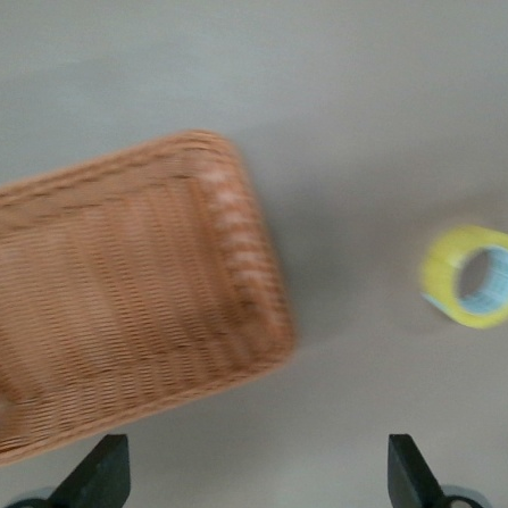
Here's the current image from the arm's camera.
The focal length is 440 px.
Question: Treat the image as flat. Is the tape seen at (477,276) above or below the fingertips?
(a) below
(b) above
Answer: (b) above

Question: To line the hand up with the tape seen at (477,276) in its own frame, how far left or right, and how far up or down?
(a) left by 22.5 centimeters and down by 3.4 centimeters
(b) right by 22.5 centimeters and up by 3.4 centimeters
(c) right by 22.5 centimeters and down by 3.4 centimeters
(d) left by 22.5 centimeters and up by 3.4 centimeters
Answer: (b) right by 22.5 centimeters and up by 3.4 centimeters

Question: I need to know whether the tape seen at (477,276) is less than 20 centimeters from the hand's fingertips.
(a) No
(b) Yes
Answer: (a) No

